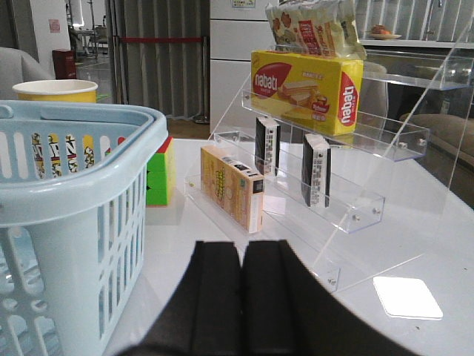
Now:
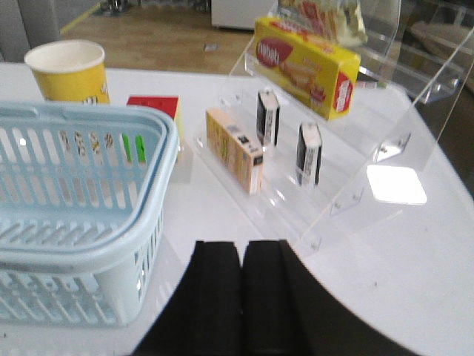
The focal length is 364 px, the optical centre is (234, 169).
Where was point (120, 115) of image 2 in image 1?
[101, 112]
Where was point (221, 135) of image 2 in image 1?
[216, 170]
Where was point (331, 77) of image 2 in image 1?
[334, 81]
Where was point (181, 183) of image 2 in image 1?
[169, 225]
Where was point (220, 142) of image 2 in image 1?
[215, 179]
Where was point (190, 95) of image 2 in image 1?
[185, 152]
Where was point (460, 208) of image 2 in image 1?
out of view
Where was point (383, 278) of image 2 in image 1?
[425, 317]
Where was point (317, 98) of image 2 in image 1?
[320, 111]
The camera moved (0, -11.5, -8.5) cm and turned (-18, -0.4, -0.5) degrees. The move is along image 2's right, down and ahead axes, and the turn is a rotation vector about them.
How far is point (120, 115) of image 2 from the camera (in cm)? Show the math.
Same point in image 1: (101, 112)
Lens distortion: small
Corrected for the turn = (101, 112) rotated by (18, 0.4, 0.5) degrees = (91, -17)
Disparity in y = -17 - 115 = -132 px
Pixels from centre = -17 - 169 = -186 px
Depth = (focal length × move down - pixels from centre × move ahead) / disparity = (364 × (-11.5) - (-186) × (-8.5)) / (-132) = (-4186 - 1581) / (-132) = -5767 / (-132) = 43.7 cm
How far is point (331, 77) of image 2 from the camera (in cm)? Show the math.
Same point in image 1: (334, 81)
Lens distortion: small
Corrected for the turn = (334, 81) rotated by (18, 0.4, 0.5) degrees = (352, -54)
Disparity in y = -54 - 77 = -131 px
Pixels from centre = -54 - 169 = -223 px
Depth = (focal length × move down - pixels from centre × move ahead) / disparity = (364 × (-11.5) - (-223) × (-8.5)) / (-131) = (-4186 - 1895.5) / (-131) = -6081.5 / (-131) = 46.4 cm
